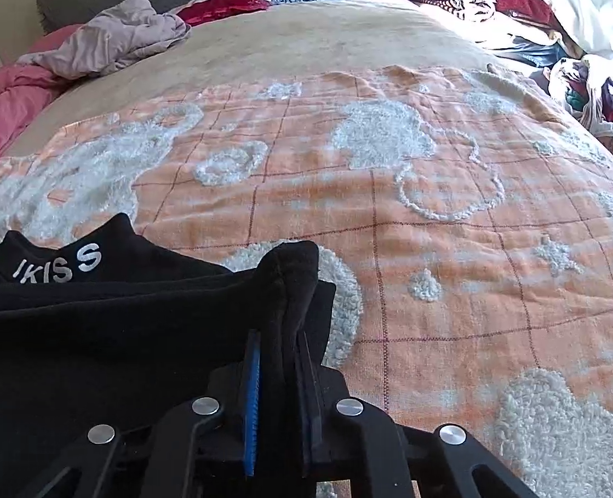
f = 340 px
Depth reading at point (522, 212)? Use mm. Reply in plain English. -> 197 millimeters.
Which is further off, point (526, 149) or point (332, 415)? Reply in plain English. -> Point (526, 149) is further away.
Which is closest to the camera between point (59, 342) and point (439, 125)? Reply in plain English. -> Point (59, 342) sits closer.
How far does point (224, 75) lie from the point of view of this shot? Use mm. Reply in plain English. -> It's roughly 483 millimeters from the lens.
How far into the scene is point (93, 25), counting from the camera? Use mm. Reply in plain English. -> 712 millimeters.
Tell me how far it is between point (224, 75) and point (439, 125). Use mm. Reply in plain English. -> Around 363 millimeters, point to point.
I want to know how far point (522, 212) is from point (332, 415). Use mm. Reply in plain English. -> Looks like 200 millimeters.
